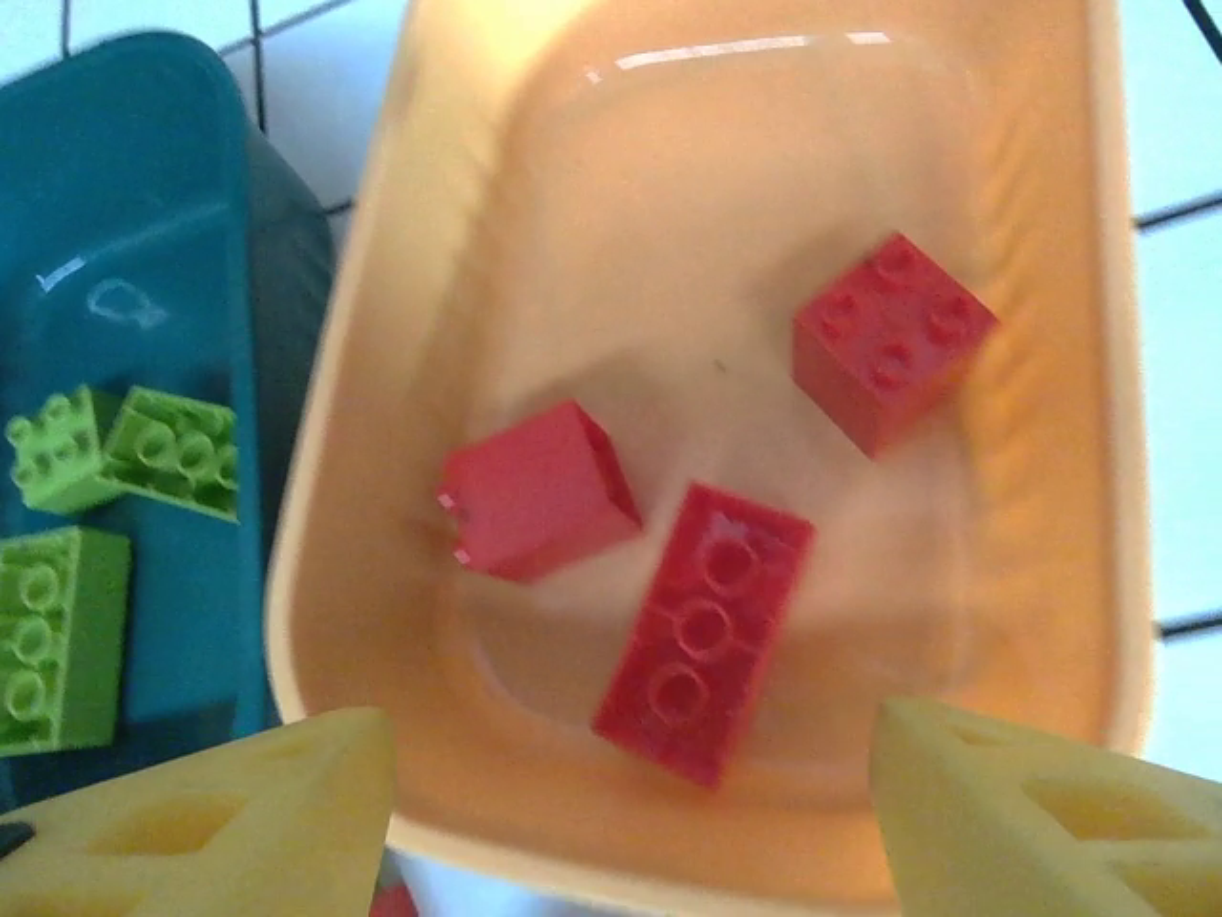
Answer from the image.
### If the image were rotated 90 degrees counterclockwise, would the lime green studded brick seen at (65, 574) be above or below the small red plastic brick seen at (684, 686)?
below

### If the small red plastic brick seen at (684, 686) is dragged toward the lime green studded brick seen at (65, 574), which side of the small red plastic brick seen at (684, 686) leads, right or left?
left

